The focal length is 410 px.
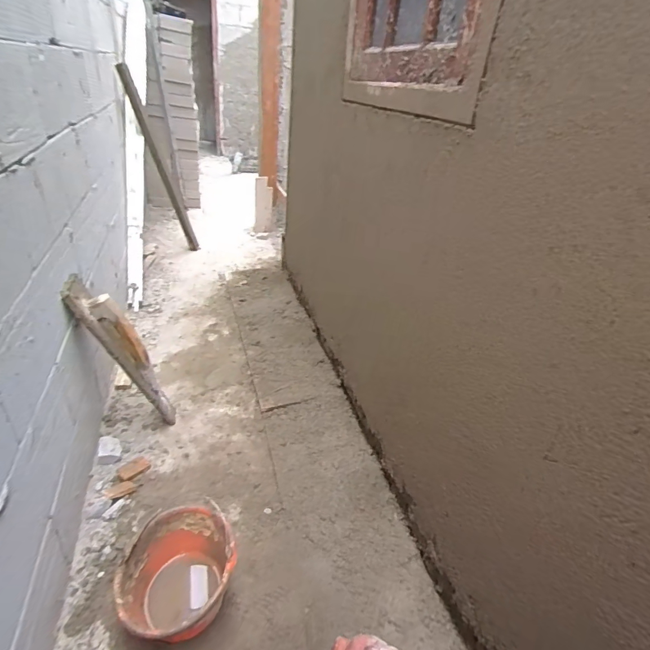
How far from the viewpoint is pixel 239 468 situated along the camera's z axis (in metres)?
1.218

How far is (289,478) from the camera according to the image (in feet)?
3.880

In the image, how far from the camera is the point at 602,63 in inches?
19.00

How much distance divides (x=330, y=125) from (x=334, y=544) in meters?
1.271

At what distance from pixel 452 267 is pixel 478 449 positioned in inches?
14.13

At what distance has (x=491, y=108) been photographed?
25.88 inches

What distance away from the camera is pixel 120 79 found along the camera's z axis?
2.026 meters

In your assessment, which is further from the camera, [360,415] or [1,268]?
[360,415]

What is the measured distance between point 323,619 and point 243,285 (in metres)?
1.596

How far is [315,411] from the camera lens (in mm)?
1404

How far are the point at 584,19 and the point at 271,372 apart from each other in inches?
51.99

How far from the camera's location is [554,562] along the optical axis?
0.617 meters

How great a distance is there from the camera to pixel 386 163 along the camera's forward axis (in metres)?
1.033

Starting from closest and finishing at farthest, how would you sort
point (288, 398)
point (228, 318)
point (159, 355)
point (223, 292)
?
point (288, 398)
point (159, 355)
point (228, 318)
point (223, 292)

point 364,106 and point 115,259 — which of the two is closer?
point 364,106

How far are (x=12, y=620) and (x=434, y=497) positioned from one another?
0.789 metres

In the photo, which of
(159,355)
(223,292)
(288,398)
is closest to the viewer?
(288,398)

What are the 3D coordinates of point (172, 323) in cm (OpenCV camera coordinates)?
(-69.0, -0.6, 183.7)

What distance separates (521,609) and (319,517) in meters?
0.520

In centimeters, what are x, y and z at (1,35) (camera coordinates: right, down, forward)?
(-59.9, -53.7, 75.5)

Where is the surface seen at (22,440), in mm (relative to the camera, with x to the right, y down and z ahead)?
(-530, 203, 712)

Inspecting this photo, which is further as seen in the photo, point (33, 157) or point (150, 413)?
point (150, 413)

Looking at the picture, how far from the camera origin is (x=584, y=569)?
0.565 m
